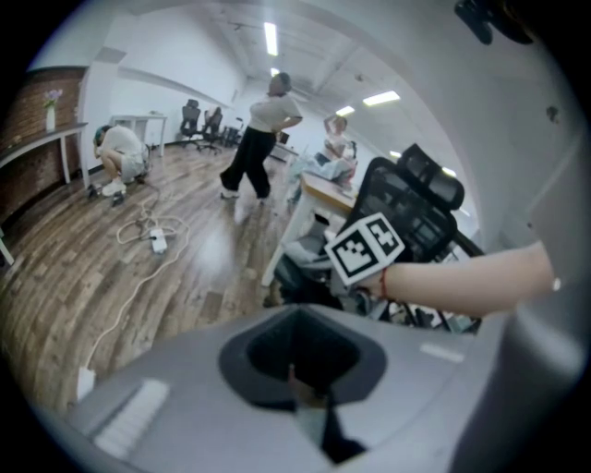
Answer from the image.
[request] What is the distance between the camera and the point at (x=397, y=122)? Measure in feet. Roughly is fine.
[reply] 9 ft
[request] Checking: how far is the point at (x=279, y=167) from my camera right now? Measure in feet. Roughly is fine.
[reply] 15 ft
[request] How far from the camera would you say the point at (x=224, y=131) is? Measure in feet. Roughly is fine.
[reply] 12 ft
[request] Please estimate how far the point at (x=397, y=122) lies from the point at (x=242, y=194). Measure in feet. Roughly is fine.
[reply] 15 ft
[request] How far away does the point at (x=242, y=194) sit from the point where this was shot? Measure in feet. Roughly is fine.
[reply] 6 ft
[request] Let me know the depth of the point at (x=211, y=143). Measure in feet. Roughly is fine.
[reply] 9 ft
